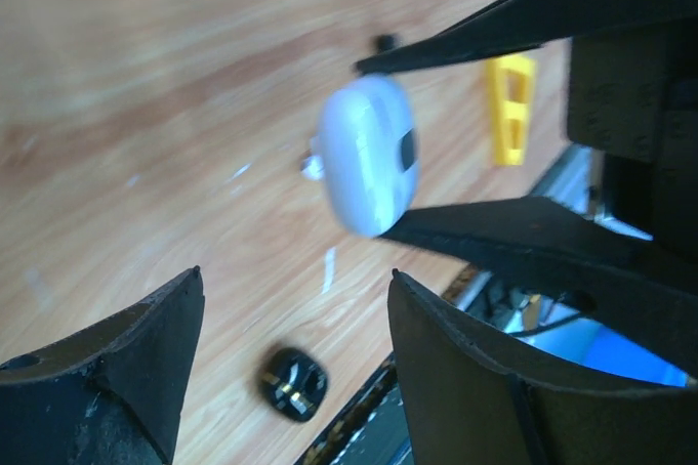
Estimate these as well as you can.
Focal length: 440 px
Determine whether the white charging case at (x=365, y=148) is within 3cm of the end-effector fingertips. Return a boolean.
False

